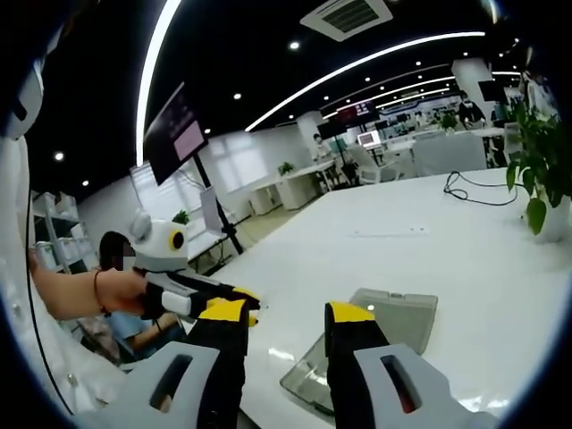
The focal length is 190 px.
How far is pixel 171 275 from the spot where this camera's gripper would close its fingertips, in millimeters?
172

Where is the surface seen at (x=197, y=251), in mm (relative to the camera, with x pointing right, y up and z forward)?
(-400, -147, 779)

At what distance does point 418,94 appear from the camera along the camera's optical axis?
4196mm

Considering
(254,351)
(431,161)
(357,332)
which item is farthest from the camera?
(431,161)

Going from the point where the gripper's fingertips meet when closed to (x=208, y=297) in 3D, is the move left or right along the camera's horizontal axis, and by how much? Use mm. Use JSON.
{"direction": "left", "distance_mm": 80}

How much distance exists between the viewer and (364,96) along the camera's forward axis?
4.90 meters

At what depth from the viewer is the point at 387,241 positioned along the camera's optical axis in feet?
1.61

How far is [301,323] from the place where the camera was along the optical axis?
0.35 m

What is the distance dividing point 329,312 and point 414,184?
3.190ft

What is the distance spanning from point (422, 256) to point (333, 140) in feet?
13.45

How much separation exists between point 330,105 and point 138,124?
5.61 metres

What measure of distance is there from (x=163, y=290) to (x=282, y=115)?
646.7 centimetres

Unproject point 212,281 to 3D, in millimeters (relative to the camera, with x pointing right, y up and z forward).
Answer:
(-103, -86, 239)

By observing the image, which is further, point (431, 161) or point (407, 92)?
point (407, 92)

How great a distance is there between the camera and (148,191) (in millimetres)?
3905

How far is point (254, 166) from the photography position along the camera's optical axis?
18.599 ft

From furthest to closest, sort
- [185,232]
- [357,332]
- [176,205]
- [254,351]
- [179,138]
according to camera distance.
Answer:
1. [176,205]
2. [179,138]
3. [254,351]
4. [185,232]
5. [357,332]

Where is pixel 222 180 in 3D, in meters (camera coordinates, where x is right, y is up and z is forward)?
(-1.813, 1.107, 5.101)

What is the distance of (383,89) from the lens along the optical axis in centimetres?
453.2

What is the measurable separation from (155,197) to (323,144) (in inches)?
175.91

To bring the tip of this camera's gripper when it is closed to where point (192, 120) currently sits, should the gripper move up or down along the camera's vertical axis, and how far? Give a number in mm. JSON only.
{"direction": "up", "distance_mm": 484}

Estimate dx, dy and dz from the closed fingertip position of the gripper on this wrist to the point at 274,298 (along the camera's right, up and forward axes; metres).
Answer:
(-0.035, -0.145, 0.339)

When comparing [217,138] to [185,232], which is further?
[217,138]

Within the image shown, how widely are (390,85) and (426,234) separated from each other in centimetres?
654.8

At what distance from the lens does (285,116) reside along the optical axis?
5.73 meters

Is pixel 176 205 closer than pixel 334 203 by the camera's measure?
No

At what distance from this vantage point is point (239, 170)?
17.724 feet
